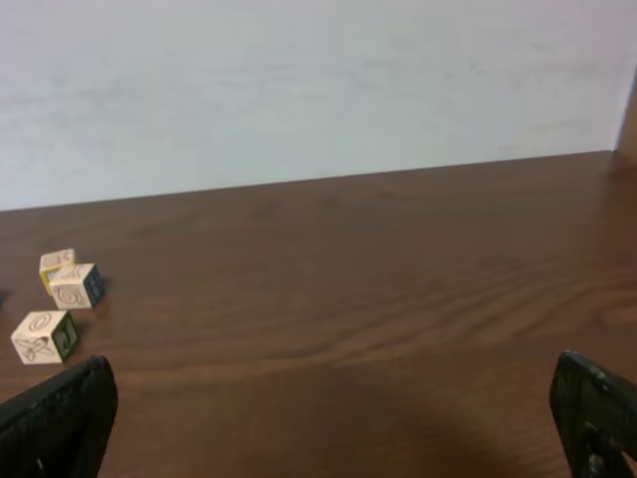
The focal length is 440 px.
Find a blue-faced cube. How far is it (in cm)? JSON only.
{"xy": [76, 283], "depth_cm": 38.2}
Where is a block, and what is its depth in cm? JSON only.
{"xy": [46, 333], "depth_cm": 32.6}
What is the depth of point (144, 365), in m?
0.33
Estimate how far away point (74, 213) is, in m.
0.56
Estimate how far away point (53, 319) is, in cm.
33.9
